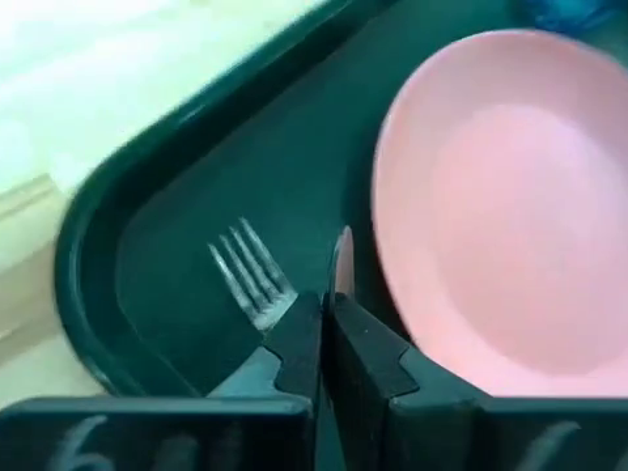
Input: Please tell me the depth of the spot at (550, 194) as seen from the camera.
Output: Somewhere near 27.6 cm.
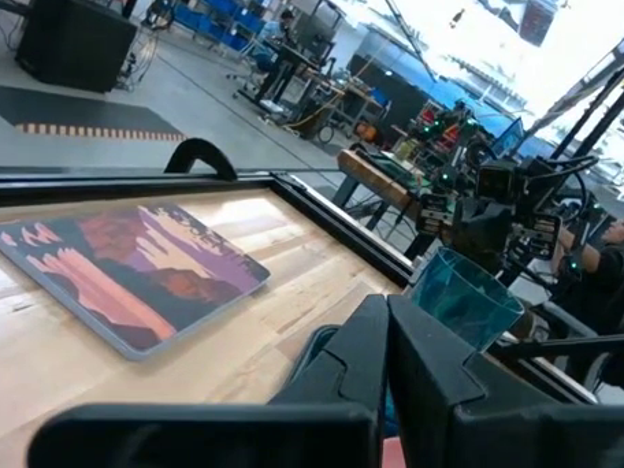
Input: Please tell me the depth of the spot at (593, 40) as seen from the camera.
Output: Somewhere near 434.4 cm.
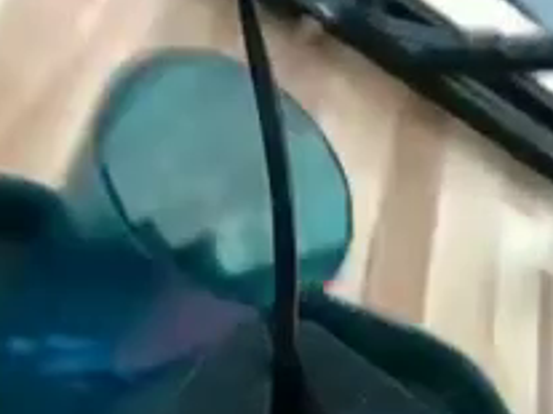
Input: Please tell me the depth of the spot at (329, 321) as seen from the camera.
Output: Somewhere near 45.8 cm.
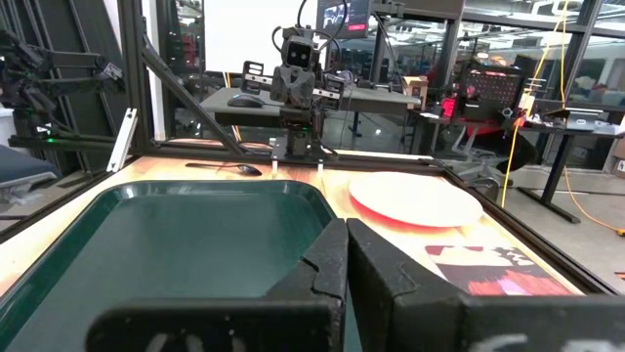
Input: Please tell me the depth of the spot at (387, 337) as seen from the camera.
Output: Somewhere near 6.4 cm.
